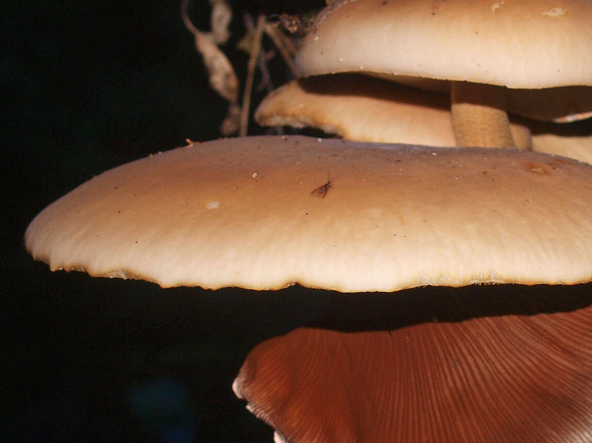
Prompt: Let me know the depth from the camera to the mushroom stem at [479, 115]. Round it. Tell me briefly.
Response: The camera is 8 inches from the mushroom stem at [479, 115].

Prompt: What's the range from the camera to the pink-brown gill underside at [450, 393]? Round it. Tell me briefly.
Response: Its depth is about 7 inches.

